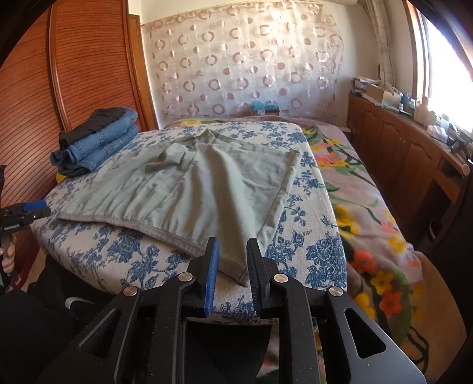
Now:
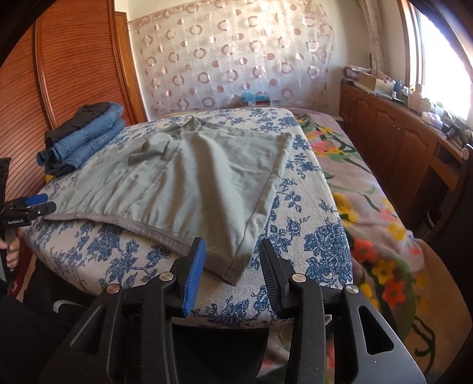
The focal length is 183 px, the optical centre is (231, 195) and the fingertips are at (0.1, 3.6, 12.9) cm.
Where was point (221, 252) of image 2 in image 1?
[236, 258]
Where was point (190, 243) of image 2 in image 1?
[205, 247]
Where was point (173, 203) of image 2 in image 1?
[191, 213]
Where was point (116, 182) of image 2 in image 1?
[134, 188]
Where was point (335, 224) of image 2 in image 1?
[334, 237]
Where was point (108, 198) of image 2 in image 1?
[128, 204]
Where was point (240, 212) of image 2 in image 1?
[252, 224]
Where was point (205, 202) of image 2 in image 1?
[221, 214]
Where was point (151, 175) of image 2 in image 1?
[169, 185]
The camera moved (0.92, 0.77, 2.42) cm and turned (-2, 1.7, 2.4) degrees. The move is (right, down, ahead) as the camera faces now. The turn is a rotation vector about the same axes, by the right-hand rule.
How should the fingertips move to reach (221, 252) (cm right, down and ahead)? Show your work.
Match in image 1: (236, 258)
Lens distortion: small
With the camera's turn undone = (236, 258) rotated by (2, -1.7, -2.4) degrees = (233, 251)
Shift in x = 233 - 221 = 12 px
Pixels from centre = 233 - 231 = 2 px
Depth = (focal length * move right - pixels from centre * move ahead) / shift = (183 * 0.92 - 2 * 2.42) / 12 = (168.36 - 4.84) / 12 = 163.52 / 12 = 13.6 cm
Right of the camera ~ -0.7 cm
Down from the camera ~ 4.4 cm
Offset = (right, down, depth) - fingertips = (-0.7, 4.4, 13.6) - (0.1, 3.6, 12.9) = (-0.8, 0.8, 0.7) cm
Between the fingers? yes
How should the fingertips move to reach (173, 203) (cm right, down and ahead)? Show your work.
Match in image 1: (191, 213)
Lens distortion: too large to triangulate
Depth by eye ~ 19.0 cm
Right of the camera ~ -6.3 cm
Down from the camera ~ 0.8 cm
Offset = (right, down, depth) - fingertips = (-6.3, 0.8, 19.0) - (0.1, 3.6, 12.9) = (-6.4, -2.8, 6.1) cm
Between the fingers? no
